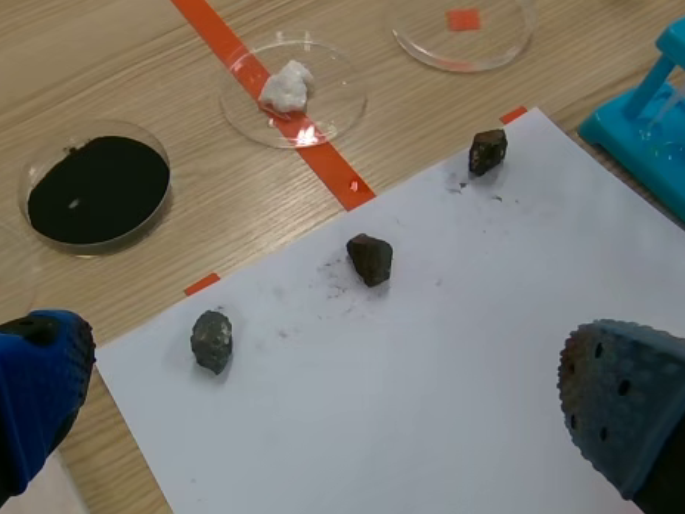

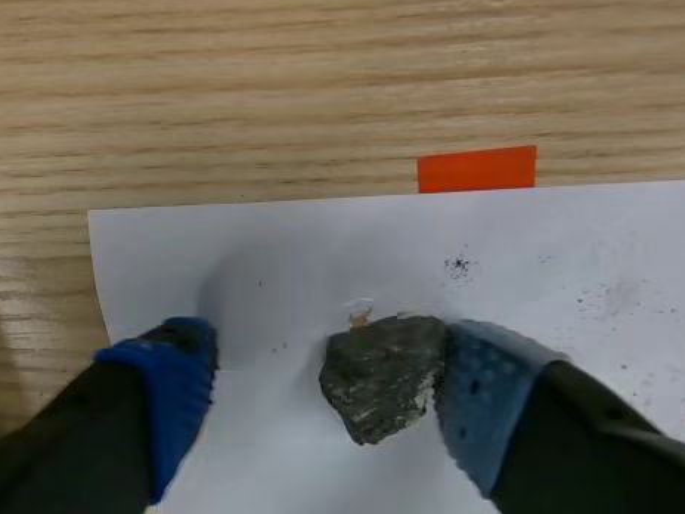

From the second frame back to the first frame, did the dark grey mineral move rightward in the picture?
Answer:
No
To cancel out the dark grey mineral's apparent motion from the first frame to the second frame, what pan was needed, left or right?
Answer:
Right
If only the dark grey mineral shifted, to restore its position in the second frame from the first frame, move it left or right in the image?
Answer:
Right
